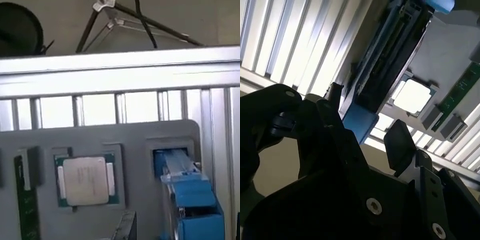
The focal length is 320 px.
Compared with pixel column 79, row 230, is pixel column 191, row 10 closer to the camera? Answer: no
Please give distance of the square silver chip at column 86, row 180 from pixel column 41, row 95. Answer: Approximately 0.089m.
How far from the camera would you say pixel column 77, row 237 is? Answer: It's about 0.294m away.
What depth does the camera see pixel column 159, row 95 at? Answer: I'd say 0.292m.
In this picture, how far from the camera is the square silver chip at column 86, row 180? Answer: Roughly 0.279m.
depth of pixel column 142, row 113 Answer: 0.293m, roughly.
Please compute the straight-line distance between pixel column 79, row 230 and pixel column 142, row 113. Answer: Best guess: 0.121m.
